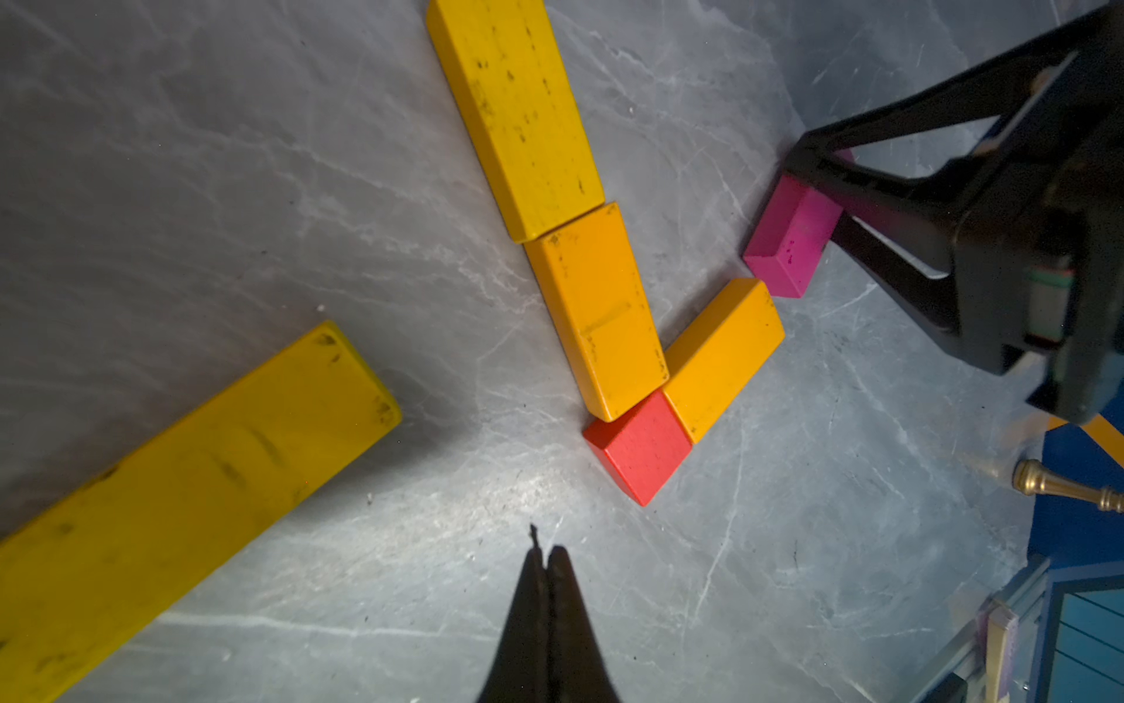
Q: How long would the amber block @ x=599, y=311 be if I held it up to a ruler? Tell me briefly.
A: 6.0 centimetres end to end.
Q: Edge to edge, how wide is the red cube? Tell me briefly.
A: 3.3 centimetres
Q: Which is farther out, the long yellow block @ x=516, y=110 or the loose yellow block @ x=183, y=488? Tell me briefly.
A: The long yellow block is the farther one.
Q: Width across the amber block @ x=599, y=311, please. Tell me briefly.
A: Maybe 3.1 centimetres.
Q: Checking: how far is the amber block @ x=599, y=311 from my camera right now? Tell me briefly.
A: Looks like 12.4 centimetres.
